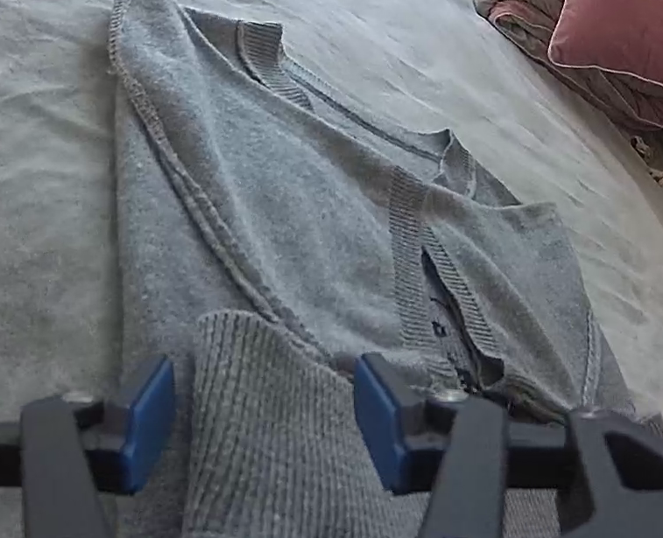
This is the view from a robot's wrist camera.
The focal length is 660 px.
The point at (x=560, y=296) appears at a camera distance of 38.3 centimeters.
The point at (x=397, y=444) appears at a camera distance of 10.8 centimeters.
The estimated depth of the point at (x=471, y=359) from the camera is 28.7 centimeters.
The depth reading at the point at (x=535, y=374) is 30.3 centimeters.
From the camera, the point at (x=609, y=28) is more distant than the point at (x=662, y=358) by 35.8 centimeters.
